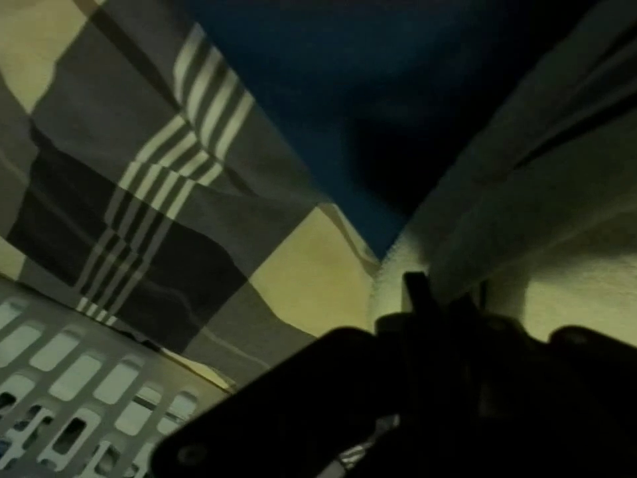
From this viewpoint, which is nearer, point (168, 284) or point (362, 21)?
point (362, 21)

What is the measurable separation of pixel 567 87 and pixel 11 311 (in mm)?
518

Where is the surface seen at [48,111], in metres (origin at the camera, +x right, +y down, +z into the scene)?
(-0.155, -0.073, 0.291)

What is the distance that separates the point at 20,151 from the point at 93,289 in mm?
124

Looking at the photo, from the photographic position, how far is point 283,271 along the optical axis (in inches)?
11.59

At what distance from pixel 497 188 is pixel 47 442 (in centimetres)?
42.0

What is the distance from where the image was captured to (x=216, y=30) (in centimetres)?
19.7

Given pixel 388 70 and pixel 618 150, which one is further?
pixel 388 70

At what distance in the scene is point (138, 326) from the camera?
414 millimetres

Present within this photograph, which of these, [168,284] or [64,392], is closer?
[168,284]

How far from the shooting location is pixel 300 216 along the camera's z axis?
10.23 inches

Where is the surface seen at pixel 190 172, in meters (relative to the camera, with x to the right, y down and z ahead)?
(-0.070, -0.036, 0.273)

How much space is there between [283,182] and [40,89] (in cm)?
15.5

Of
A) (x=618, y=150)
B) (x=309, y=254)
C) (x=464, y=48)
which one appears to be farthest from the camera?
(x=309, y=254)

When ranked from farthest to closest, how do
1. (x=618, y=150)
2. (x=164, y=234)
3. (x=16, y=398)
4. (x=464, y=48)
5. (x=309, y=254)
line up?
1. (x=16, y=398)
2. (x=164, y=234)
3. (x=309, y=254)
4. (x=464, y=48)
5. (x=618, y=150)

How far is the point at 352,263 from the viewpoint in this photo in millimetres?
267

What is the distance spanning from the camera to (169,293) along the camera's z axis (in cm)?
36.0

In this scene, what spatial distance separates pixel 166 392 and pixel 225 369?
11.0 centimetres

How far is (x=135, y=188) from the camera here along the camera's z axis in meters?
0.301

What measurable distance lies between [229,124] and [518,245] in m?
0.147

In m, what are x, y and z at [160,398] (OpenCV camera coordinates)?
(-0.151, 0.152, 0.475)

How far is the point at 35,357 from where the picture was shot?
0.458 m

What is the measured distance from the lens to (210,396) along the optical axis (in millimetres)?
491
